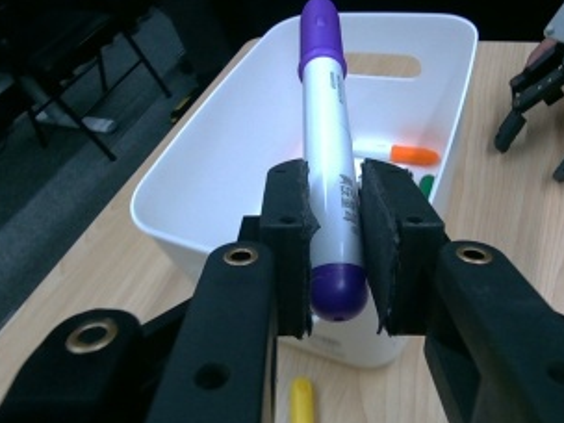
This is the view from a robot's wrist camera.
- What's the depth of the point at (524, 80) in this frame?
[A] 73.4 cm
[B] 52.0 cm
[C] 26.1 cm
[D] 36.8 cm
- [D]
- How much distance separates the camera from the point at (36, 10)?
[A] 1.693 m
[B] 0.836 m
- [A]
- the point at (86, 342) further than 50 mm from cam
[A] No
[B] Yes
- [B]
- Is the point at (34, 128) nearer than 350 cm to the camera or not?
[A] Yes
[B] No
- [A]
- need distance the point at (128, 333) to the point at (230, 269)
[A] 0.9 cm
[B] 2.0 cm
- [B]
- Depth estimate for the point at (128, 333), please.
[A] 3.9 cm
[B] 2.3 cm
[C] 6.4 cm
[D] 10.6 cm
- [C]
